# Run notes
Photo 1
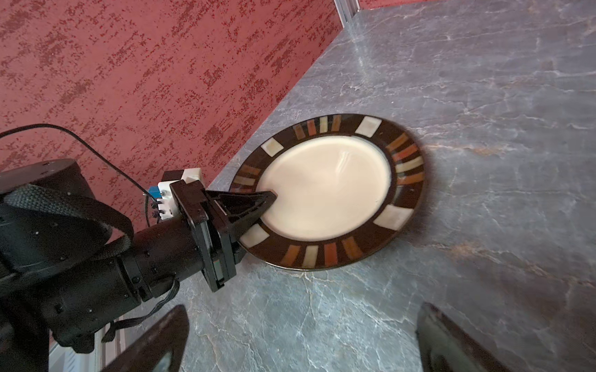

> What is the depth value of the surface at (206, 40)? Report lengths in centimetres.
41.8 cm.
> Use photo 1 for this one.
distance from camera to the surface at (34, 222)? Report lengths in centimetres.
14.6 cm.
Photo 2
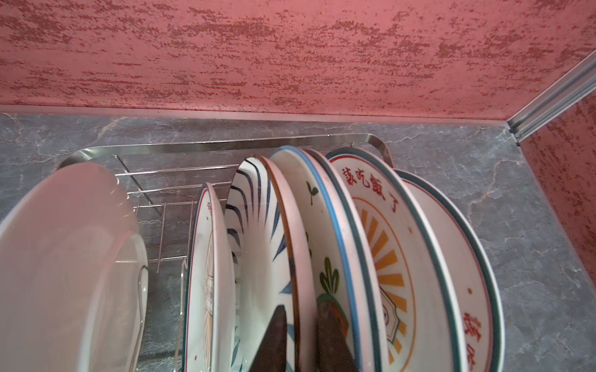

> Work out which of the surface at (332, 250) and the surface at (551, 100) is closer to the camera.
The surface at (332, 250).
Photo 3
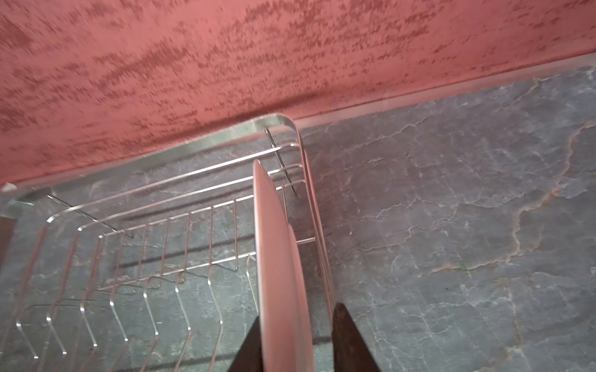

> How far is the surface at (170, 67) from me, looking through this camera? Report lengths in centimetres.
26.0 cm.
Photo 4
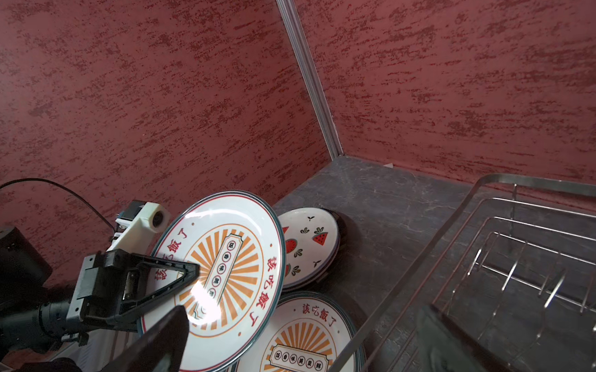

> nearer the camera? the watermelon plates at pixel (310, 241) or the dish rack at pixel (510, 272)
The dish rack.
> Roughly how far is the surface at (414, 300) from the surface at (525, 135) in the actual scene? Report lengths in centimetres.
30.4 cm.
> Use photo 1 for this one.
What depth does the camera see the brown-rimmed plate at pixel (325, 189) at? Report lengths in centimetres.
28.1 cm.
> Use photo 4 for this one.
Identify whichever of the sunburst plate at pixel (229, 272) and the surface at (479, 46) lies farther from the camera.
The surface at (479, 46).
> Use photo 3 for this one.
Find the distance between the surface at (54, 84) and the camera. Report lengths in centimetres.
26.8 cm.
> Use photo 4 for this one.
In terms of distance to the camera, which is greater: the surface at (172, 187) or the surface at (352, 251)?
The surface at (172, 187).
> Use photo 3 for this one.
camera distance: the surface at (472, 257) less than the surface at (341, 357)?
No.
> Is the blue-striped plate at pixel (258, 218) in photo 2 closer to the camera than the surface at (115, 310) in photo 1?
Yes.
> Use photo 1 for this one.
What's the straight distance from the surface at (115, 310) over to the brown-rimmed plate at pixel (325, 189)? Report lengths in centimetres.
21.8 cm.
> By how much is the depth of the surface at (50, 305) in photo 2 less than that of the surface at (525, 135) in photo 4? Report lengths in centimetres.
27.0 cm.
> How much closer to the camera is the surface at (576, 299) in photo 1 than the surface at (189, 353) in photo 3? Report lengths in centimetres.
9.5 cm.
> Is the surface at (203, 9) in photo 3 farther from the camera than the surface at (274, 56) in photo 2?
No.
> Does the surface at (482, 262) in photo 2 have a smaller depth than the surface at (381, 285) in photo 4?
Yes.
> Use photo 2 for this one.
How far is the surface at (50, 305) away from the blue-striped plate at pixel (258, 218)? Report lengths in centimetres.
9.9 cm.
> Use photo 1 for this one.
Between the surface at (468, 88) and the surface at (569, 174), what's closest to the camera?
The surface at (569, 174).
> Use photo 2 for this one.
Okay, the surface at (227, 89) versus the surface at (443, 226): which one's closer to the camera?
The surface at (443, 226).
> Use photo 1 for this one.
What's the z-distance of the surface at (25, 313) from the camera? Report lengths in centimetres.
15.6 cm.
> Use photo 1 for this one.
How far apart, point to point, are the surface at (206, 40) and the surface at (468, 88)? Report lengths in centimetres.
41.5 cm.
